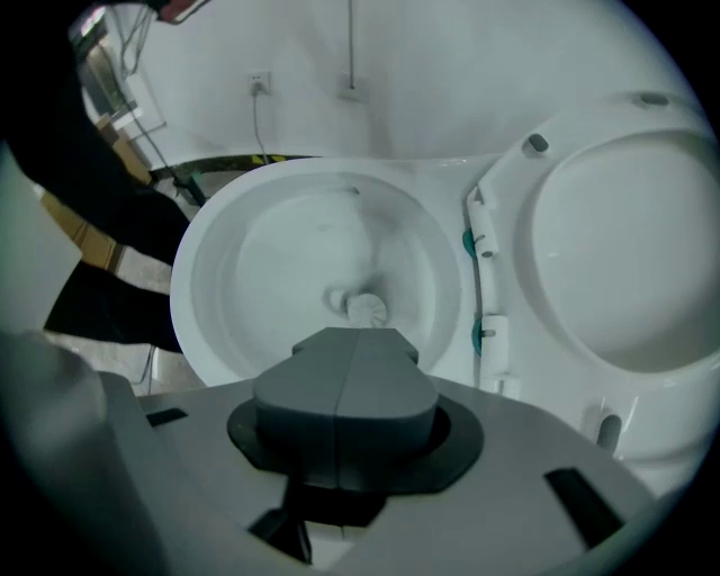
[request] Less than 380 millimetres between the lens and the surface at [268, 314]? Yes or no?
[reply] yes
[request] How far away from the viewer does the surface at [308, 254] sit? A rough figure will do. Spell it out.
[reply] three hundred twenty-nine millimetres
[request] Which is at a greater distance from the camera, the surface at [491, 218] or the surface at [408, 217]?
[reply] the surface at [408, 217]
[request] How far away from the viewer does the surface at [403, 174] sit? A rough figure will do. Spell it out.
[reply] two hundred forty-six millimetres
[request] How distant is the surface at [308, 254] from the surface at [254, 264]? A rough figure will do. Spell it out.
[reply] one hundred seven millimetres
[request] What's the distance to the surface at [254, 264] from the camera position? A rough figure will do. Spell it out.
[reply] two hundred fifty-eight millimetres
[request] If you measured straight from the surface at [408, 217] to the surface at [268, 314] with a ruler, what would you get? A rough figure will do. Spell it out.
[reply] two hundred ninety-six millimetres
[request] What's the depth of the surface at [377, 204] in this frame? A rough figure will do. Spell it out.
[reply] two hundred ninety millimetres
